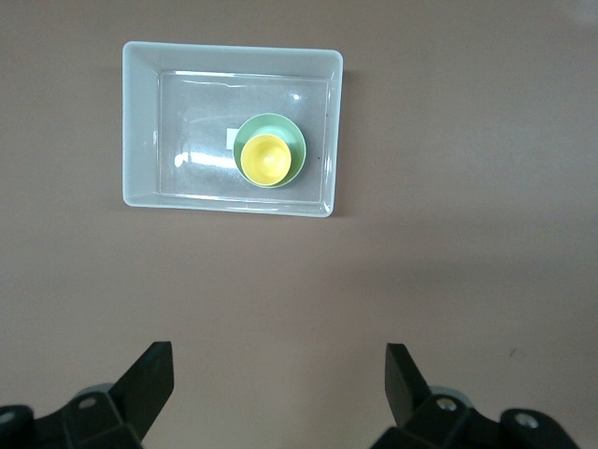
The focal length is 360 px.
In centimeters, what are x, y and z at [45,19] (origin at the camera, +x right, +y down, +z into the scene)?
(-43.6, -35.6, 61.2)

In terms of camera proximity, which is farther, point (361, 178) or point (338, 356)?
point (338, 356)

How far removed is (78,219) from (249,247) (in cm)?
31.8

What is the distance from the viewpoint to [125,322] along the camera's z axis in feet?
2.220

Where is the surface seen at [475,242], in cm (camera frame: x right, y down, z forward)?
(30.9, 2.5, 64.3)

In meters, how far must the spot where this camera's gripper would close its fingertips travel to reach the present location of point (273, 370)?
0.559

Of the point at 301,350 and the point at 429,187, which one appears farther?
the point at 301,350

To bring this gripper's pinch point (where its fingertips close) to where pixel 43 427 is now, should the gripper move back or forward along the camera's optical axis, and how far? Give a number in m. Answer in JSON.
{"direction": "back", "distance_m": 0.062}

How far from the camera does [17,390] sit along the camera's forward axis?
2.293 ft

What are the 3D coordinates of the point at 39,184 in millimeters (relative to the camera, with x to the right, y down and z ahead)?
(-473, -79, 648)

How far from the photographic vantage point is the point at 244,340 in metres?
0.676

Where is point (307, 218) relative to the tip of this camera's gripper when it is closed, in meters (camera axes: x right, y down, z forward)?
(0.021, -0.080, 0.481)

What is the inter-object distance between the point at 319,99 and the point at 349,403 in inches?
22.12

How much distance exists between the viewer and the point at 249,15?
0.605 metres

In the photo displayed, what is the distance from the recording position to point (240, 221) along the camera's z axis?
649 mm

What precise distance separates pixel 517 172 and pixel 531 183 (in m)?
0.032

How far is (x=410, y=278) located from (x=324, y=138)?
292 mm

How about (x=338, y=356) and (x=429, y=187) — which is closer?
(x=429, y=187)

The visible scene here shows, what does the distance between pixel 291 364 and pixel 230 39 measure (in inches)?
23.15

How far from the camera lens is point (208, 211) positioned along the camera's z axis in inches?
25.50

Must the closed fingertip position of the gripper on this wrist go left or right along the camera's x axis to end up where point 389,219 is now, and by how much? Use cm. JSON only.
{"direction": "right", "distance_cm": 16.5}

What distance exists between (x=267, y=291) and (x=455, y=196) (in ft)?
1.229

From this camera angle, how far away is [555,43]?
59.9 cm

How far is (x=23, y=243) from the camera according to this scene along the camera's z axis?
2.171 ft

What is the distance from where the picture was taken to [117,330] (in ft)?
2.228
